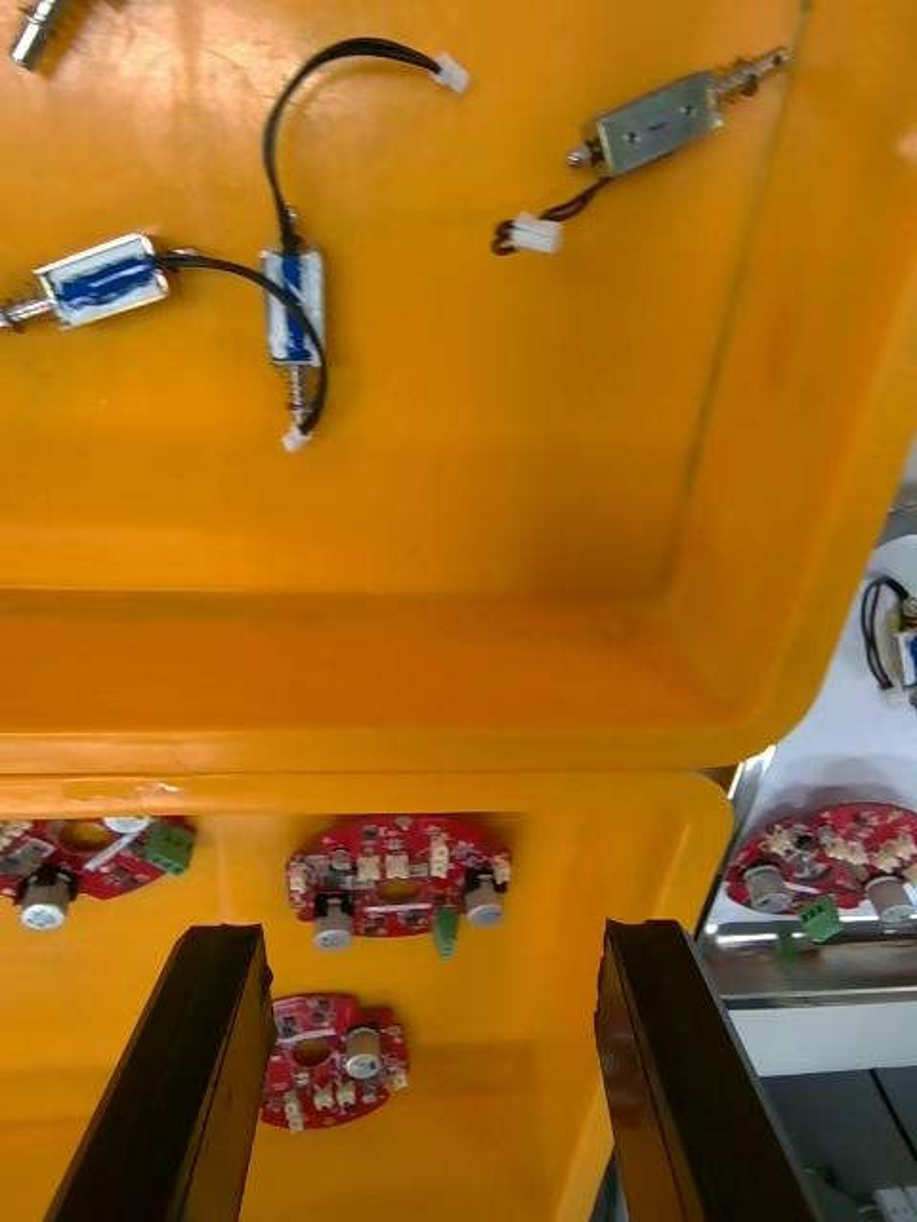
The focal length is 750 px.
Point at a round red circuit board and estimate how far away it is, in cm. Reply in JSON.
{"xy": [390, 875], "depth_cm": 29.6}
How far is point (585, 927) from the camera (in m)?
0.313
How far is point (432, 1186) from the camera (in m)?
0.373
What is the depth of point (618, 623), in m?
0.258
